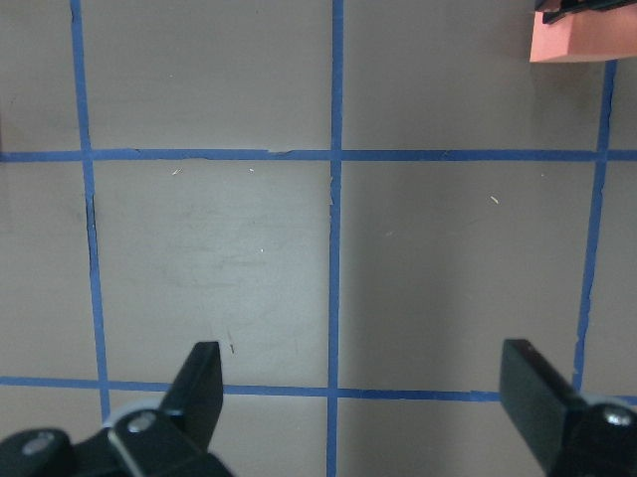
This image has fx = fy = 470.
From the current fingertip position, the orange block at pixel (x=589, y=35) is reached by moving eighteen centimetres to the right, fifteen centimetres up and twenty-three centimetres forward.
